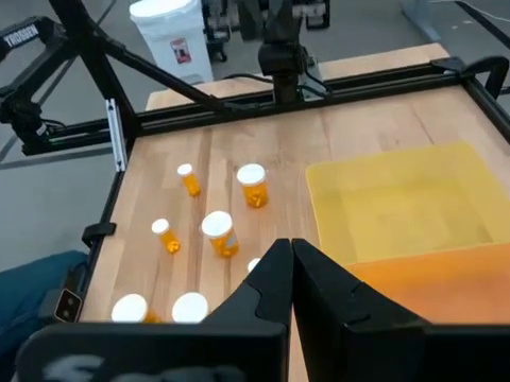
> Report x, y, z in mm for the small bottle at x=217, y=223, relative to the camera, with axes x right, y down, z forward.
-56, 44, 501
